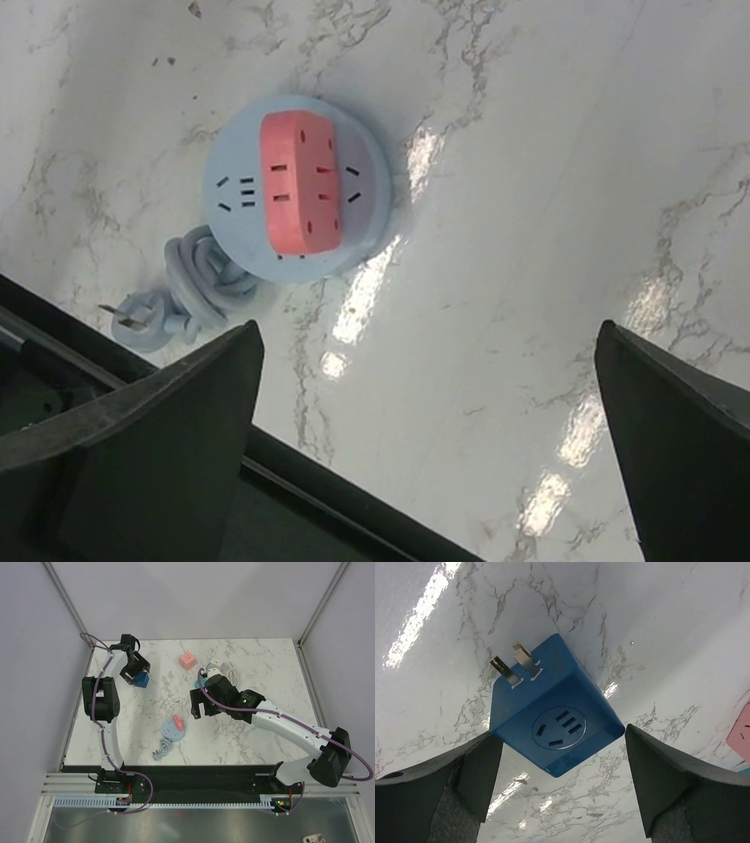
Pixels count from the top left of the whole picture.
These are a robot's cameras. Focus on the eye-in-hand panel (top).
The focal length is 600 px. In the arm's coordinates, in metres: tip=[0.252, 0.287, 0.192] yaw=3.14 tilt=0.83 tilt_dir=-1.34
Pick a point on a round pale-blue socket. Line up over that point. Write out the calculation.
Round pale-blue socket: pixel (231, 166)
Spot straight below the gripper: (512, 276)
Error right in the image ≈ -0.147 m
Error up in the image ≈ 0.061 m
Image right, in the arm's axes = (cos(yaw), sin(yaw)) = (cos(3.14), sin(3.14)) = (-1.000, 0.002)
Image up, in the arm's axes = (-sin(yaw), cos(yaw)) = (-0.002, -1.000)
Move = error right × image right + error up × image up = -0.147 × (-1.000, 0.002) + 0.061 × (-0.002, -1.000) = (0.147, -0.061) m
Target = tip + move = (0.252, 0.287) + (0.147, -0.061) = (0.399, 0.226) m
Length of the move = √(0.147² + (-0.061)²) = 0.159 m
Lined up already (within 0.02 m)? 0.159 ≥ 0.02, so no
